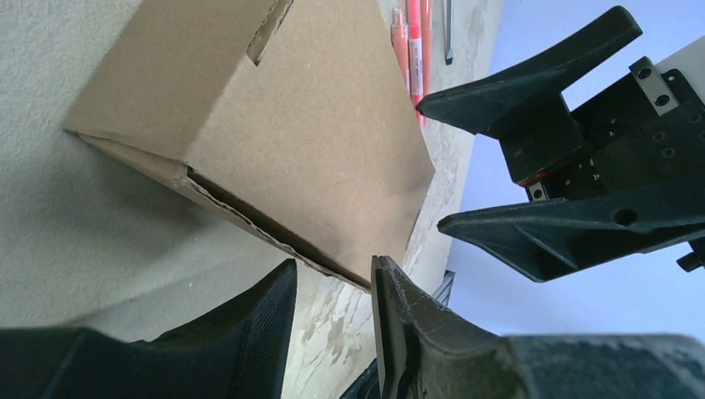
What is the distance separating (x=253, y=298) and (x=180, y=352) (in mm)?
53

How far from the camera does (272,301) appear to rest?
100mm

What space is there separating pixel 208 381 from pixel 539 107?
240 millimetres

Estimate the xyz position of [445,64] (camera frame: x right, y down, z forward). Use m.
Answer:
(0.093, -0.148, 0.381)

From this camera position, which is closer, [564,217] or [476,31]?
[564,217]

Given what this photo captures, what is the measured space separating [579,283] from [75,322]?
0.690 meters

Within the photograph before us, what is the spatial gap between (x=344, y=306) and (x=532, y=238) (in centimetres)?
16.6

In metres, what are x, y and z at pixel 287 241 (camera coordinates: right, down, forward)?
(-0.025, 0.013, 0.124)

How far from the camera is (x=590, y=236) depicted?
18.9cm

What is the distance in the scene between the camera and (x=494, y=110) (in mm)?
226

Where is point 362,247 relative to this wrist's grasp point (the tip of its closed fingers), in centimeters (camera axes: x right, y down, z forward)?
(1.0, -0.3, 1.9)

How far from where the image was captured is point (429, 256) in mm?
527

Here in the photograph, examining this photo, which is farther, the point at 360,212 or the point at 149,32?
the point at 360,212

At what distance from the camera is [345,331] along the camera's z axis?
31.5 cm

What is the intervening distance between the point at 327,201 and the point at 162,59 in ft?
0.220

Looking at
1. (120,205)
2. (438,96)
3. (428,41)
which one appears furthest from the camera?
(428,41)

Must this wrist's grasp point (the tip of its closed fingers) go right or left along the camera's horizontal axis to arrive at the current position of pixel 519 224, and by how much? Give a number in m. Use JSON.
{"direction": "right", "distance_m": 0.088}

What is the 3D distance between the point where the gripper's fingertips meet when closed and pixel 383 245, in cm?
4.8

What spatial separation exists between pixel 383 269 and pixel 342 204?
0.102 ft

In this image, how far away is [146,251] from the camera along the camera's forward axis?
0.130 m

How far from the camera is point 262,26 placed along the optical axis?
0.088 metres

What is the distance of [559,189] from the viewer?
0.227 metres

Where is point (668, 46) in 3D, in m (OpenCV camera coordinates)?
(0.457, -0.230, 0.521)

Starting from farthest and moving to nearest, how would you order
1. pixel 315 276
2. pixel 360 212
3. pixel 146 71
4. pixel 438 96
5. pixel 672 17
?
pixel 672 17 > pixel 315 276 > pixel 438 96 > pixel 360 212 > pixel 146 71

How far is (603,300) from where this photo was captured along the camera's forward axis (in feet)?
1.944

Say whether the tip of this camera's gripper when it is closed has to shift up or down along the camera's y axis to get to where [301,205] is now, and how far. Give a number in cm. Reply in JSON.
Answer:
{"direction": "up", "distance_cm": 2.3}

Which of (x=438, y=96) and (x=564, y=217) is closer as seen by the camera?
(x=564, y=217)
